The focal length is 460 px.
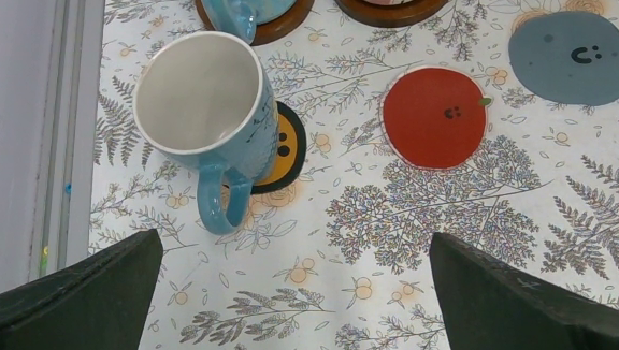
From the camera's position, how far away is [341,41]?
0.394 metres

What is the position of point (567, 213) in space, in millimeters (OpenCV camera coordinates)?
(177, 26, 318)

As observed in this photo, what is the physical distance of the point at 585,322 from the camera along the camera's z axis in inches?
2.98

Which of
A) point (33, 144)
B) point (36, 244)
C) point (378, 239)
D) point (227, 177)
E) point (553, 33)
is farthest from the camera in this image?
point (33, 144)

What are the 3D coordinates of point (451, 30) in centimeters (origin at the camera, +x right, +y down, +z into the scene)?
(11.6, -11.8, 38.1)

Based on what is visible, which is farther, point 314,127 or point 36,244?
point 36,244

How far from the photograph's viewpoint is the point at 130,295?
12.2 cm

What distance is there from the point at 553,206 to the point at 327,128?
0.173 meters

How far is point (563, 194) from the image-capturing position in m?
0.323

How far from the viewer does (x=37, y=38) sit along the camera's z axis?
48.3cm

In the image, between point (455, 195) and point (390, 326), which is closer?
point (390, 326)

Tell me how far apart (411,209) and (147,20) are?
0.301 meters

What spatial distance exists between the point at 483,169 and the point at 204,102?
0.676ft

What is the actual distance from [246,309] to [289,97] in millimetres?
173

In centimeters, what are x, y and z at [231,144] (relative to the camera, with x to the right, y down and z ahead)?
(-4.4, -1.7, 26.2)

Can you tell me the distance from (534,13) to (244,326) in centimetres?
33.3

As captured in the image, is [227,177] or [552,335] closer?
[552,335]

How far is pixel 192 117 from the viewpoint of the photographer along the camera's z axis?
1.073 ft

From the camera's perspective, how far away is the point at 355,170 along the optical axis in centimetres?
35.3

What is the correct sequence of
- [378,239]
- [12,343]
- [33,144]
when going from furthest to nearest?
1. [33,144]
2. [378,239]
3. [12,343]

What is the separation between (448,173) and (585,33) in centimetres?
15.6

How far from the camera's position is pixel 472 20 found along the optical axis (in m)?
0.381

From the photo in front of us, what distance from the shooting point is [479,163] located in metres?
0.340
